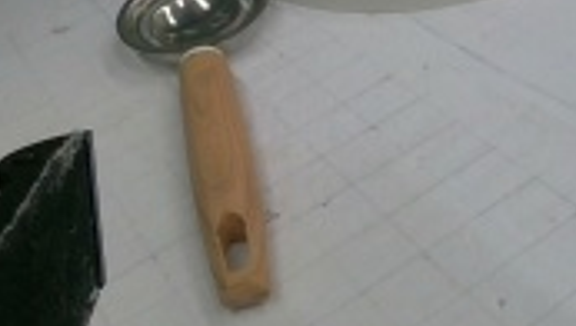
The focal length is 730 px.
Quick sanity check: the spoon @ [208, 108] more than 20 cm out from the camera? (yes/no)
yes
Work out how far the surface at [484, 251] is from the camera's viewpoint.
In camera coordinates, the surface at [484, 251] has a depth of 22.5 cm.
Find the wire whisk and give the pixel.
I'd need a view that shows the wire whisk, and this one doesn't.
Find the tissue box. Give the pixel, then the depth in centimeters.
There isn't a tissue box in this view.
